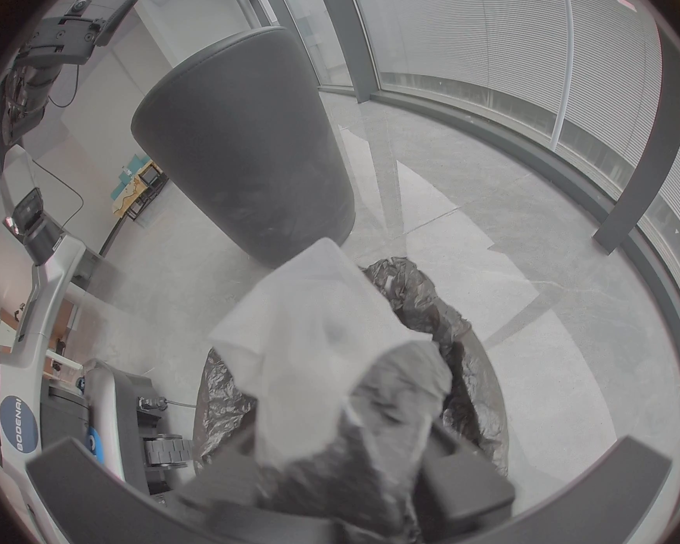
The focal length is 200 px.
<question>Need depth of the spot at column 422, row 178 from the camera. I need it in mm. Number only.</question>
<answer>537</answer>
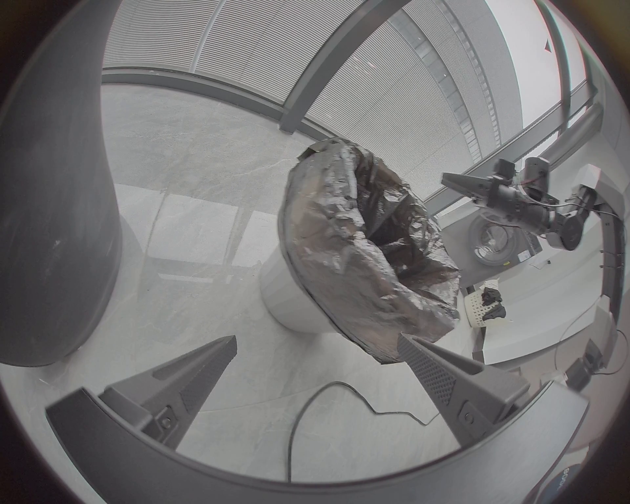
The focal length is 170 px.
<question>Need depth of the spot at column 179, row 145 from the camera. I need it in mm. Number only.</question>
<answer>298</answer>
